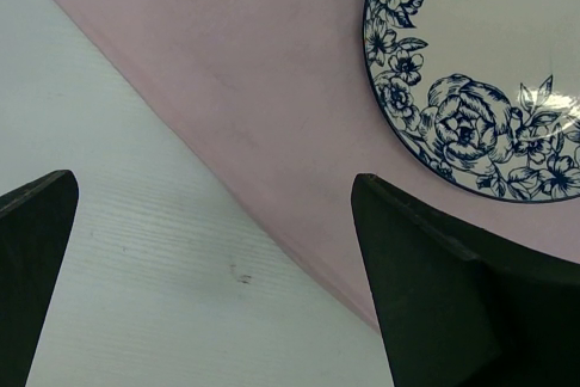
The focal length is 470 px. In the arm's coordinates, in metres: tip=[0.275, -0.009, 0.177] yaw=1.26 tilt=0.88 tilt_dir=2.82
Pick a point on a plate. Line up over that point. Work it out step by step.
Plate: pixel (492, 1)
Spot straight below the gripper: (219, 152)
Gap right in the image ≈ 0.177 m
Gap up in the image ≈ 0.100 m
Image right, in the arm's axes = (cos(yaw), sin(yaw)) = (cos(1.26), sin(1.26)) = (0.306, 0.952)
Image up, in the arm's axes = (-sin(yaw), cos(yaw)) = (-0.952, 0.306)
Move = gap right × image right + gap up × image up = 0.177 × (0.306, 0.952) + 0.100 × (-0.952, 0.306) = (-0.041, 0.199) m
New position = tip + move = (0.275, -0.009) + (-0.041, 0.199) = (0.234, 0.190) m
Length of the move = √((-0.041)² + 0.199²) = 0.203 m
Lined up before the move (within 0.02 m)? 0.203 ≥ 0.02, so no
